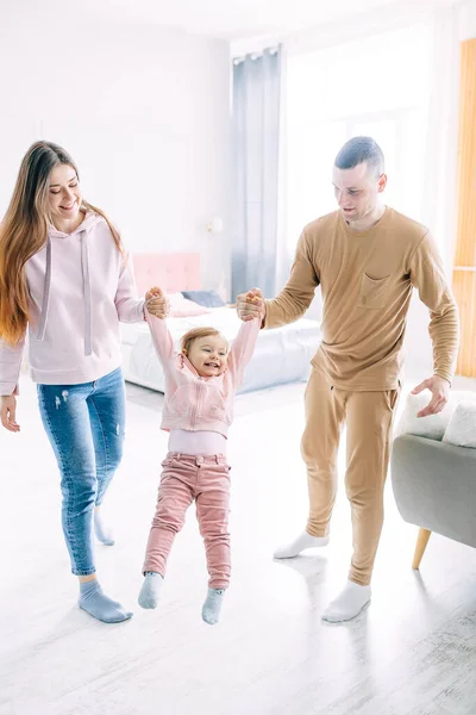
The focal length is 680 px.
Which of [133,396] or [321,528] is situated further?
[133,396]

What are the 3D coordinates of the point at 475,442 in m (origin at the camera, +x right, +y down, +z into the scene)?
(0.77, 0.28, 2.23)

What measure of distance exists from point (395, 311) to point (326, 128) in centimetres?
524

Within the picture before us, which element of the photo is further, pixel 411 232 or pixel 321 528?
pixel 321 528

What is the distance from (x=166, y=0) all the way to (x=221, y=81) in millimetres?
1599

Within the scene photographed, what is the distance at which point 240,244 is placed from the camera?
7.49m

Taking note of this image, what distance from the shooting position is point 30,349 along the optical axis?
2.04 metres

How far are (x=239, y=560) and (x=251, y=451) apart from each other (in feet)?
4.40

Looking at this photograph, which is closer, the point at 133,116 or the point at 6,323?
the point at 6,323

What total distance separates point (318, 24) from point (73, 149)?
2564 millimetres

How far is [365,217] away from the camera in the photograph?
6.91 ft

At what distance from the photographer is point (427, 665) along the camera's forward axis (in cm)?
199

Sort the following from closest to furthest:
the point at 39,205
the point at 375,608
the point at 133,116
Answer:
the point at 39,205
the point at 375,608
the point at 133,116

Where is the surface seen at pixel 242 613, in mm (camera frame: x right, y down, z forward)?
(14, 849, 2275)

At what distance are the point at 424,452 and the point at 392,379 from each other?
343 millimetres

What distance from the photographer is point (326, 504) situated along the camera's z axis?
256 cm

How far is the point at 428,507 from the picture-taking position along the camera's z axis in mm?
2379

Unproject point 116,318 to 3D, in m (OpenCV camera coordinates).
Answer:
(-0.38, -0.12, 2.14)

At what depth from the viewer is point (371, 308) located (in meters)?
2.12

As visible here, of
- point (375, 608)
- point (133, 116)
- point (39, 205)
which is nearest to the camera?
point (39, 205)

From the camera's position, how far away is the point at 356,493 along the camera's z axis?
221 cm

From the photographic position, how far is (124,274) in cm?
218

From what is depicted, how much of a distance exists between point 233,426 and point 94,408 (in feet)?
7.27
